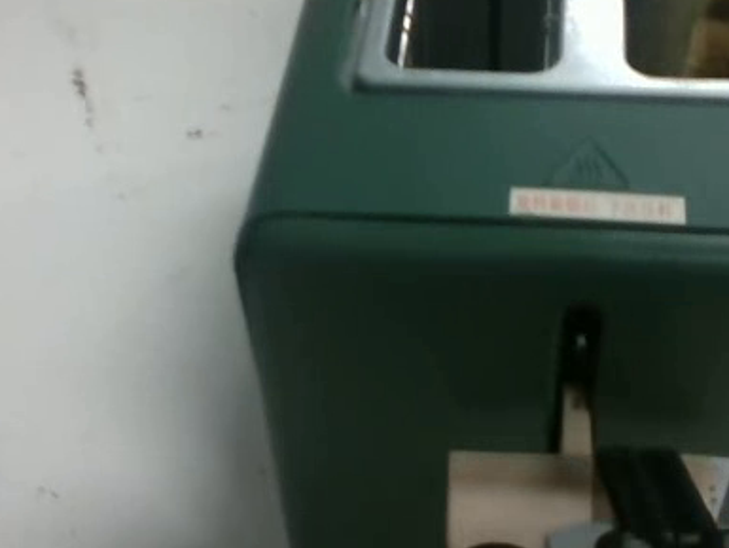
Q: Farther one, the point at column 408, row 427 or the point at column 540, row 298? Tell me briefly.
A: The point at column 408, row 427 is deeper.
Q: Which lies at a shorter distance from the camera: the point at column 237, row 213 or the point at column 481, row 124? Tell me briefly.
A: The point at column 481, row 124 is closer.
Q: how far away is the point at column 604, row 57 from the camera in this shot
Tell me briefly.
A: Its depth is about 223 millimeters.
